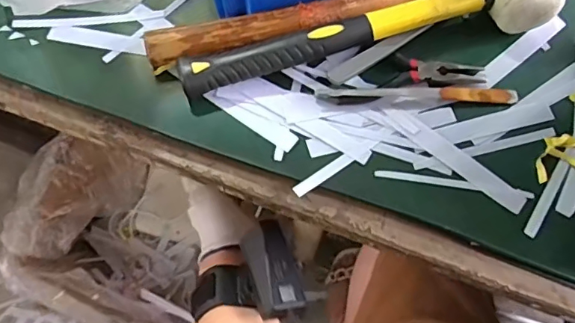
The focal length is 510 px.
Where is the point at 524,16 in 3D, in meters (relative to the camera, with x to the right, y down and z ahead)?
(0.175, -0.107, 0.356)

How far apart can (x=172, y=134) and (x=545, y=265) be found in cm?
25.9

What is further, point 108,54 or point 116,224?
point 116,224

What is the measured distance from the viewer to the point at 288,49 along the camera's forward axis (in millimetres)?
349

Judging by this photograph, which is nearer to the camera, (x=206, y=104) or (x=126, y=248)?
(x=206, y=104)

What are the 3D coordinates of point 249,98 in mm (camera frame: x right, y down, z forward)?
(-26, -46, 362)

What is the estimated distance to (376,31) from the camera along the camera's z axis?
1.172ft

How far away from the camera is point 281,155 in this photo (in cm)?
34.5

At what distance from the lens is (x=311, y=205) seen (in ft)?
1.13

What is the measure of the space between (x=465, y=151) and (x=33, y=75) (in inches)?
12.40

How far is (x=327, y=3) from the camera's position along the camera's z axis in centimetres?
36.5

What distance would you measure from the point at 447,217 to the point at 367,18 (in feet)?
0.49

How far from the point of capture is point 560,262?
326 mm

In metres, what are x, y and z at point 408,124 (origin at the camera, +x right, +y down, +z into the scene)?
(0.087, -0.027, 0.356)

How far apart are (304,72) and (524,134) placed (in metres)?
0.17

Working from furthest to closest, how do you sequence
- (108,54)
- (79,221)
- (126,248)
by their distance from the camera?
(126,248) → (79,221) → (108,54)

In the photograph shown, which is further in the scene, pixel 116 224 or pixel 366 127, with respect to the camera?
pixel 116 224

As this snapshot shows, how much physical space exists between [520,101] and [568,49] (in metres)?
0.07

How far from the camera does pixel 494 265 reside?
1.088 ft

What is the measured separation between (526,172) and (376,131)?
0.358 ft

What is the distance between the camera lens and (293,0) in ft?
1.21

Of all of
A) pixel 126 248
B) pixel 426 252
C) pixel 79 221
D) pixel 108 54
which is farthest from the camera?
pixel 126 248

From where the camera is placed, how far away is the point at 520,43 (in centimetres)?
38.4
